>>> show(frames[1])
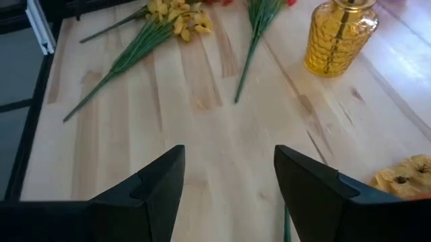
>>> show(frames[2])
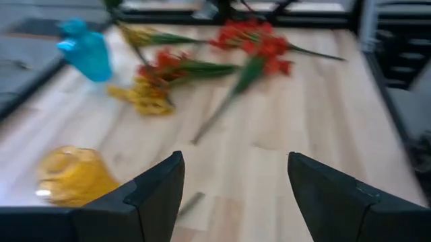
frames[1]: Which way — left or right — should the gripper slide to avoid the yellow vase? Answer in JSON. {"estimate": "left"}
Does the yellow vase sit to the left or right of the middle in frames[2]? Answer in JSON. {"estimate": "left"}
